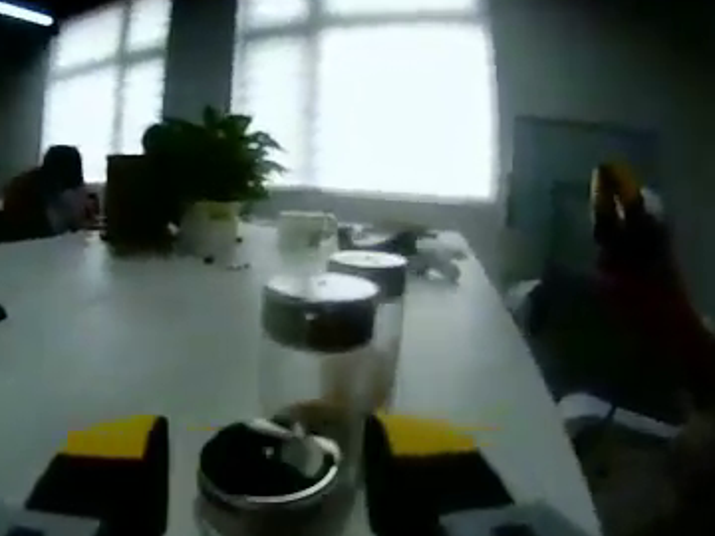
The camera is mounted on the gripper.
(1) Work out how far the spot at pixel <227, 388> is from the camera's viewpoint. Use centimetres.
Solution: 32.5 centimeters
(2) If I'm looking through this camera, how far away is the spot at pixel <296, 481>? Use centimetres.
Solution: 11.1 centimeters
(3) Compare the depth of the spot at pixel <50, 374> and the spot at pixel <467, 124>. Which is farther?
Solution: the spot at pixel <467, 124>
